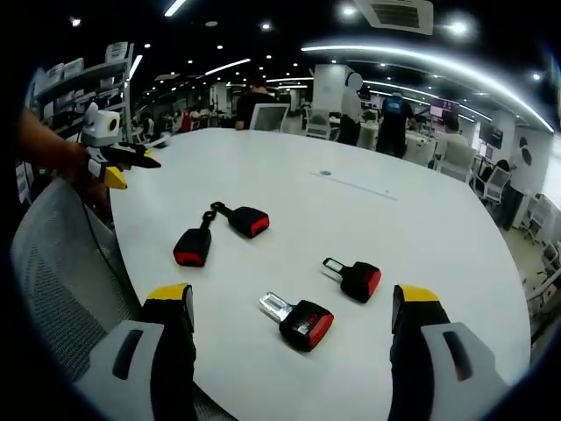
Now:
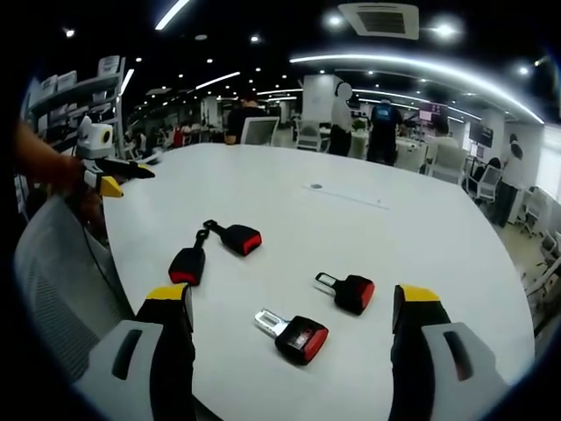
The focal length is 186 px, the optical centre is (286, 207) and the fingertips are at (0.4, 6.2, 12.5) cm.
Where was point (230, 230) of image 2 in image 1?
[238, 212]
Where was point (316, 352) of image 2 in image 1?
[321, 338]
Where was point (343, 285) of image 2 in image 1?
[349, 271]
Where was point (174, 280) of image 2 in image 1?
[179, 260]
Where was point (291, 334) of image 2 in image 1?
[296, 319]
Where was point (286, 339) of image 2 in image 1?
[291, 324]
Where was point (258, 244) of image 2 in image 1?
[265, 226]
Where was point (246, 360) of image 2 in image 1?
[249, 345]
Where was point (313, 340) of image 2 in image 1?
[318, 326]
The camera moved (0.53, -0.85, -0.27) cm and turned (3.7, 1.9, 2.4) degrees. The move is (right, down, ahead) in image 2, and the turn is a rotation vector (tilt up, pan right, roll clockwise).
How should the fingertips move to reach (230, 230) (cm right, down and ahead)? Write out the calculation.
Same point in image 1: (238, 212)
Lens distortion: small
Corrected for the turn = (238, 212) rotated by (-3.7, -1.9, -2.4) degrees = (232, 226)
Parallax in y = 226 - 230 = -4 px, too small to triangulate
Depth by eye ≈ 34.4 cm
Right of the camera ≈ -10.7 cm
Down from the camera ≈ 4.4 cm
Offset = (right, down, depth) - fingertips = (-10.7, 4.4, 34.4) - (0.4, 6.2, 12.5) = (-11.1, -1.8, 21.9) cm
Would the fingertips close on that exact spot? no
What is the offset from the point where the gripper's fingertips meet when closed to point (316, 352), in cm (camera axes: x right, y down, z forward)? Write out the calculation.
Same point in image 1: (321, 338)
Lens distortion: too large to triangulate
Depth by eye ≈ 15.6 cm
Right of the camera ≈ 3.3 cm
Down from the camera ≈ 15.9 cm
Offset = (right, down, depth) - fingertips = (3.3, 15.9, 15.6) - (0.4, 6.2, 12.5) = (2.9, 9.7, 3.1) cm
Would the fingertips close on that exact spot? no
